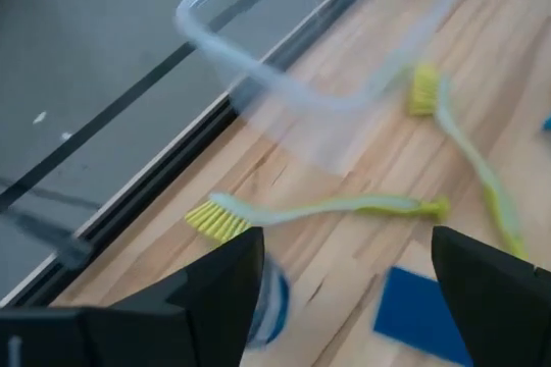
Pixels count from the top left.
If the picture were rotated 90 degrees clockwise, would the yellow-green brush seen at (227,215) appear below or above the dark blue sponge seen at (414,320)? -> above
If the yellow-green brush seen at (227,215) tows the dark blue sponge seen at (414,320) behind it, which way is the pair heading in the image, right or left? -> left
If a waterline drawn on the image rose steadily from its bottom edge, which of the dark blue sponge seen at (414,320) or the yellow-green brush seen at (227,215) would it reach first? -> the dark blue sponge
